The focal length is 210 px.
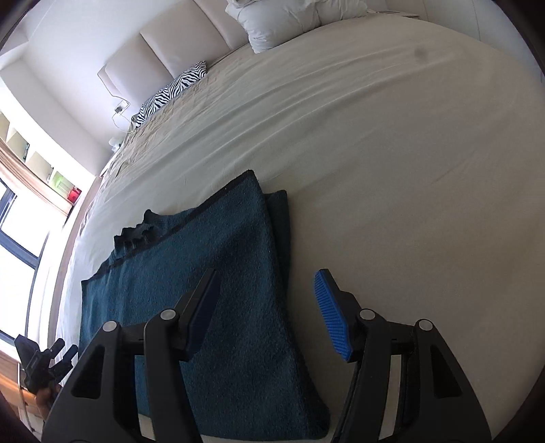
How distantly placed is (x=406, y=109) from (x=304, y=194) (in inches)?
6.83

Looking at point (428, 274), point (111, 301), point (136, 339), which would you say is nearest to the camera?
point (136, 339)

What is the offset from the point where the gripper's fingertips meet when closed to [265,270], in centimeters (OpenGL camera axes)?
(-0.3, -0.6, -4.2)

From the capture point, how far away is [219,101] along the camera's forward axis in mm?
522

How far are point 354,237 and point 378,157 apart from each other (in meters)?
0.089

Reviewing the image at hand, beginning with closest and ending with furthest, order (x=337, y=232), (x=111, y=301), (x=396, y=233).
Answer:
(x=396, y=233) → (x=337, y=232) → (x=111, y=301)

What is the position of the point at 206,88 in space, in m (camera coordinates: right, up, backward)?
(-0.256, 0.550, -0.743)

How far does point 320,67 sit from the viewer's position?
35.0 centimetres

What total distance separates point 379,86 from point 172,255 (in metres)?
0.371

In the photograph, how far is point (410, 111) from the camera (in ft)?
0.609

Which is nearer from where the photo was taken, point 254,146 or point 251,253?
point 251,253

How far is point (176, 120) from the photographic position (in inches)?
26.45

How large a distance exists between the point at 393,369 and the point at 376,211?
0.403ft

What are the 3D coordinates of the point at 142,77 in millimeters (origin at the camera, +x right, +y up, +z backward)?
(-929, 1057, -1105)

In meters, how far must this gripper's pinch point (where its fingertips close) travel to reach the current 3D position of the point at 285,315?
0.039

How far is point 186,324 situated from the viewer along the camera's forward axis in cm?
6.7

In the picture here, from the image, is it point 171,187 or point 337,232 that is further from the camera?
point 171,187

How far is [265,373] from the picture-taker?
0.398 feet

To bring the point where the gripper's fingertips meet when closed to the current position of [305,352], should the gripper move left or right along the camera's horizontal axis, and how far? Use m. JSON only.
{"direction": "right", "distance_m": 0.026}

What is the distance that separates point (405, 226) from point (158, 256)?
0.283 metres

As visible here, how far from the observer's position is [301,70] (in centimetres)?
38.0

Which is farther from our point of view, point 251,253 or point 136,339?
point 251,253

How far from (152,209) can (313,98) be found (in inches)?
13.40

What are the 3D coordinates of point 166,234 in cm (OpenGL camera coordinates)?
(-14.1, -2.1, -27.1)

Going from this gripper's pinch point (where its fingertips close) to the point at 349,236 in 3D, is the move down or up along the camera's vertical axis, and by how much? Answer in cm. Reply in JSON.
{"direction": "up", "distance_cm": 2.3}

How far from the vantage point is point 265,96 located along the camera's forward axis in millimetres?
374

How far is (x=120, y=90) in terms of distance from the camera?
114.7cm
